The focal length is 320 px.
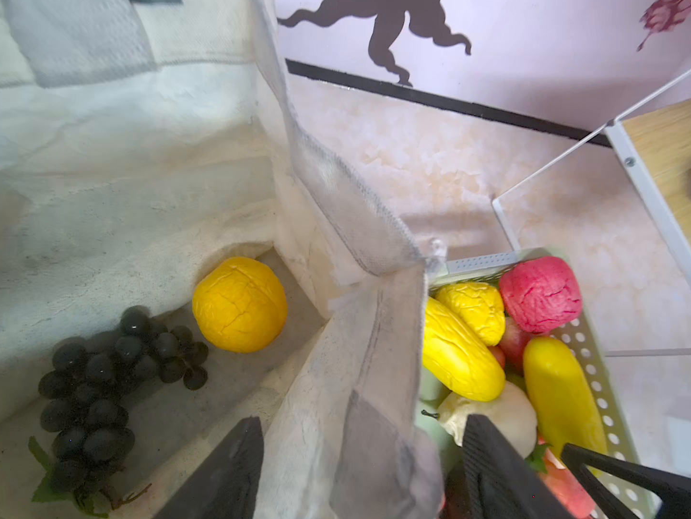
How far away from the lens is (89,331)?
248 millimetres

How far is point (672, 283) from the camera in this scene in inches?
18.28

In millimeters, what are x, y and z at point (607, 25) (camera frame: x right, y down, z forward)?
(332, -276, 384)

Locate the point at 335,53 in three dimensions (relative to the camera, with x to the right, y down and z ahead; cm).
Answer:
(-1.2, -25.0, 41.4)

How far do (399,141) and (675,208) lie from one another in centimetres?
27.7

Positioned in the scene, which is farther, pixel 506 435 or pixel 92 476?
pixel 506 435

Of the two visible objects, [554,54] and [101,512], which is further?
[554,54]

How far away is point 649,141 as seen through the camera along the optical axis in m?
0.27

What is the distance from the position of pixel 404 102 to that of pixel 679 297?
1.621ft

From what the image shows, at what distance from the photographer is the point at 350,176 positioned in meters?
0.10

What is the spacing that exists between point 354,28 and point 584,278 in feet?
1.41

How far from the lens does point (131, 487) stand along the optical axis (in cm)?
26.1

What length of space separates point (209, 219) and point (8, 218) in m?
0.11

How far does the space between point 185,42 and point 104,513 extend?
297mm

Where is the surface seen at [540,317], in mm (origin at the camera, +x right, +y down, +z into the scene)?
(177, 49, 284)

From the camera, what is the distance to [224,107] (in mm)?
154

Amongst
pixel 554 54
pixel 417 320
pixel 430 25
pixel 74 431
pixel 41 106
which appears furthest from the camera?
pixel 554 54

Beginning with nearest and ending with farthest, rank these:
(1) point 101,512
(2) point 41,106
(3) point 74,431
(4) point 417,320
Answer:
1. (4) point 417,320
2. (2) point 41,106
3. (3) point 74,431
4. (1) point 101,512

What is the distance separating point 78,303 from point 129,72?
0.17 meters

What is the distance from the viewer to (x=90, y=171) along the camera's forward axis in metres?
0.17

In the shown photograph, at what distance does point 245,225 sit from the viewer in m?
0.28

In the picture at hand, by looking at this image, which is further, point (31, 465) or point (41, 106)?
point (31, 465)

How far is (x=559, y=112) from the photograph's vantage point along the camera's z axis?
19.84 inches
